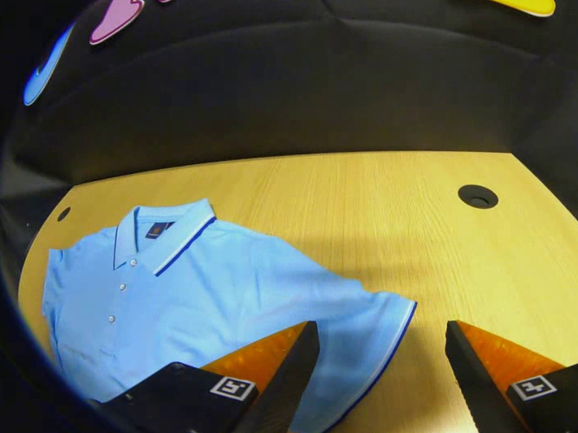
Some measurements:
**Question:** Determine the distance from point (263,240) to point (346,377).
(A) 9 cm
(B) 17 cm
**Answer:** B

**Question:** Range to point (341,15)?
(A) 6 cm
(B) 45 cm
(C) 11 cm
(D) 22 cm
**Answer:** D

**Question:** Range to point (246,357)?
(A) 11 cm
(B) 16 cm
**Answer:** A

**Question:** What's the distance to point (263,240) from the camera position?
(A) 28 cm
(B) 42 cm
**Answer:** A

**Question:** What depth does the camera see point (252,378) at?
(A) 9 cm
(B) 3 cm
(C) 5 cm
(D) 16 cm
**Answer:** A

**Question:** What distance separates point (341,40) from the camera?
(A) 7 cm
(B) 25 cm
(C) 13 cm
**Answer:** B

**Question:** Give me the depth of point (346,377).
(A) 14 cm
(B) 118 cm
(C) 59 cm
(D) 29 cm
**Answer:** A

